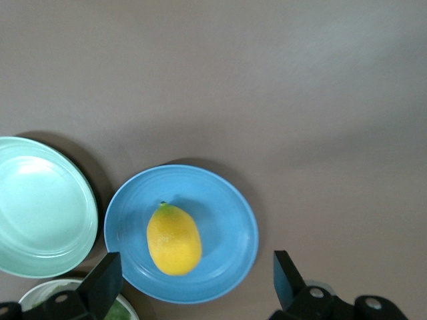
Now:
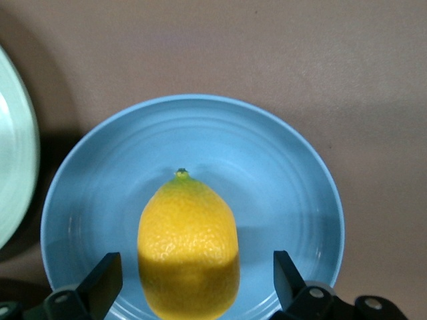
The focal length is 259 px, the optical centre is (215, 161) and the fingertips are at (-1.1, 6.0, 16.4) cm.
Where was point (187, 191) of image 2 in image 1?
[164, 213]
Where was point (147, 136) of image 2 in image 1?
[144, 185]
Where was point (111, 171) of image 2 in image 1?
[131, 206]
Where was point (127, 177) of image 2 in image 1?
[140, 207]
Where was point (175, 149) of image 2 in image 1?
[160, 189]
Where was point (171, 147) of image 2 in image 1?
[158, 189]
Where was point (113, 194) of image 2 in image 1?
[134, 216]
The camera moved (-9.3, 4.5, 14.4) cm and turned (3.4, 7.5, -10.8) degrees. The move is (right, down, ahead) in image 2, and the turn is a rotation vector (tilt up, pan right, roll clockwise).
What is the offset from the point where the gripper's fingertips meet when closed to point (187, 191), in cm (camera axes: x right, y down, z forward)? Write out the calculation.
Same point in image 1: (164, 213)
Lens distortion: small
With the camera's turn undone = (164, 213) rotated by (-3.4, -7.5, 10.8) degrees = (116, 217)
Disparity in x = 116 - 187 = -71 px
Pixels from centre = 116 - 215 = -99 px
Depth = (focal length * move right - pixels from centre * move ahead) / disparity = (259 * (-9.3) - (-99) * 14.4) / (-71) = (-2408.7 - (-1425.6)) / (-71) = -983.1 / (-71) = 13.8 cm
Right of the camera = (x - centre x) * depth / focal length = (187 - 215) * 13.8 / 259 = -1.5 cm
Down from the camera = (y - centre y) * depth / focal length = (191 - 161) * 13.8 / 259 = 1.6 cm
From the fingertips = (right, down, depth) - fingertips = (-1.5, 1.6, 13.8) - (-1.1, 6.0, 16.4) = (-0.4, -4.4, -2.6) cm
Would closing now pinch that exact spot? no
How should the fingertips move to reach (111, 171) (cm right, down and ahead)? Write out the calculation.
Same point in image 1: (131, 206)
Lens distortion: small
With the camera's turn undone = (131, 206) rotated by (-3.4, -7.5, 10.8) degrees = (82, 204)
Disparity in y = 204 - 171 = 33 px
Pixels from centre = 204 - 161 = 43 px
Depth = (focal length * move down - pixels from centre * move ahead) / disparity = (259 * 4.5 - 43 * 14.4) / 33 = (1165.5 - 619.2) / 33 = 546.3 / 33 = 16.6 cm
Right of the camera = (x - centre x) * depth / focal length = (111 - 215) * 16.6 / 259 = -6.7 cm
Down from the camera = (y - centre y) * depth / focal length = (171 - 161) * 16.6 / 259 = 0.6 cm
From the fingertips = (right, down, depth) - fingertips = (-6.7, 0.6, 16.6) - (-1.1, 6.0, 16.4) = (-5.6, -5.4, 0.2) cm
Would closing now pinch that exact spot? no
